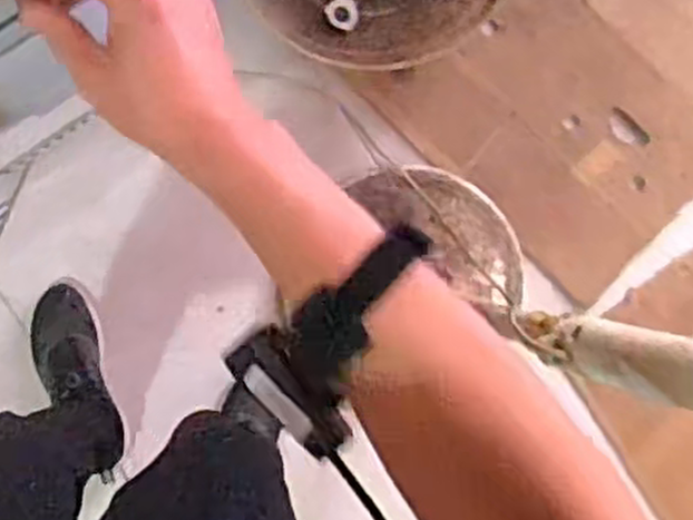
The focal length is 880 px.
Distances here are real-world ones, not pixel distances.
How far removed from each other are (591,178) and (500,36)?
0.886ft

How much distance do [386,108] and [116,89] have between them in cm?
96.2

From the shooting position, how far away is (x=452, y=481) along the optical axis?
0.401m

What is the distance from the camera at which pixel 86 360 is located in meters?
1.226

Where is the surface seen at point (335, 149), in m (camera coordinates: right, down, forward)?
(-0.018, -0.172, 1.365)

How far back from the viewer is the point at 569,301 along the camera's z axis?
4.722 ft

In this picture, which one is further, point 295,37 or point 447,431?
point 295,37

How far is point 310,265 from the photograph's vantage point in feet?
1.362

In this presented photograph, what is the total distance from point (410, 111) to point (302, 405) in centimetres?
97.5

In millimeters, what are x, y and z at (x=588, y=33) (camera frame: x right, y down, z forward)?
(357, -343, 1363)

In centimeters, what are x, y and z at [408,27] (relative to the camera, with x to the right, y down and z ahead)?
(9.1, -35.0, 131.6)

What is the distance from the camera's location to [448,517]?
0.406 metres

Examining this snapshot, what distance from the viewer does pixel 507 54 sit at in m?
1.351

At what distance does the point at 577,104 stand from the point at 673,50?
24.2 cm

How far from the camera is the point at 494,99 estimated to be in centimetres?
137.4

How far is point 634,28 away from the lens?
150.0cm

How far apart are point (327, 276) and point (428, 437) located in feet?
0.263

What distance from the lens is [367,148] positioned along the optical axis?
1.365 m

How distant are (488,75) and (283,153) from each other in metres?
0.980

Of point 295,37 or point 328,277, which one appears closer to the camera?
point 328,277
